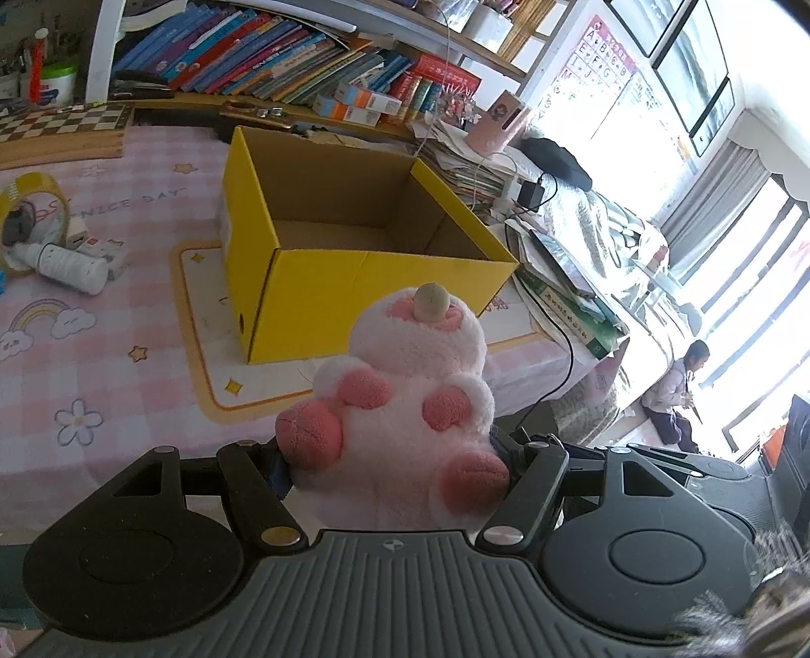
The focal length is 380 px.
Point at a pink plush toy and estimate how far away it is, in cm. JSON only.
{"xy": [389, 446], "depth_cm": 10.6}
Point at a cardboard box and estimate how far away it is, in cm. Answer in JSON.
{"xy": [353, 94], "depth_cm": 66.0}
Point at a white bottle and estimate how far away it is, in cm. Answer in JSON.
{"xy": [77, 270], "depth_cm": 23.0}
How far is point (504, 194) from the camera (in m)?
0.75
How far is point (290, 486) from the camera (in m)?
0.11
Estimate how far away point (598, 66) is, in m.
1.09
